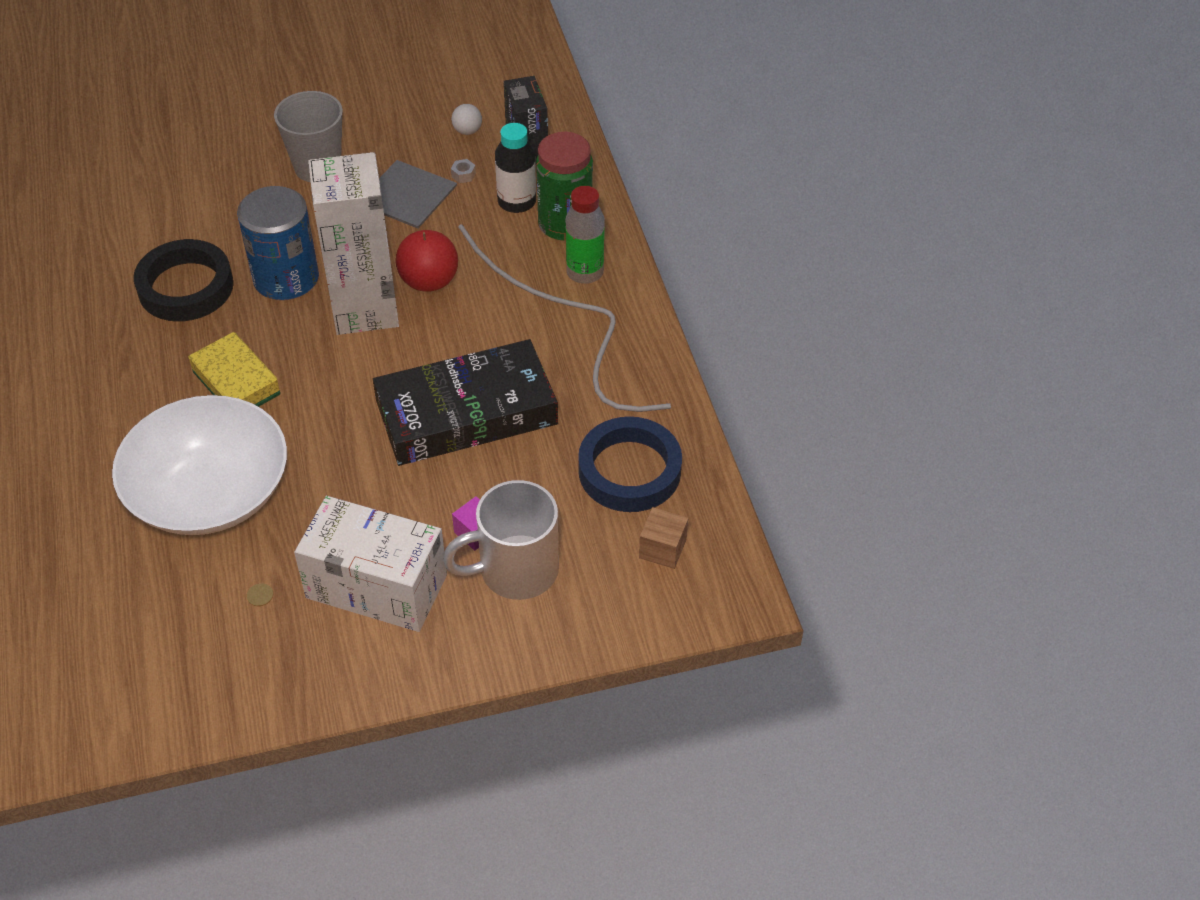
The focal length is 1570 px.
When you look at this picture and think about how far things are from the camera, which would you say is nearer, the box @ (372, 563) or the tile @ (412, 193)?
Answer: The box.
how far away is the box @ (372, 563) from the bottle @ (515, 170)
No need to be exact.
Answer: 56 centimetres.
Say the depth of the surface at (272, 453). No need to be exact.
Answer: 158 centimetres.
Please report the distance between the lens and the surface at (752, 595). No need to be exact.
Answer: 151 centimetres.
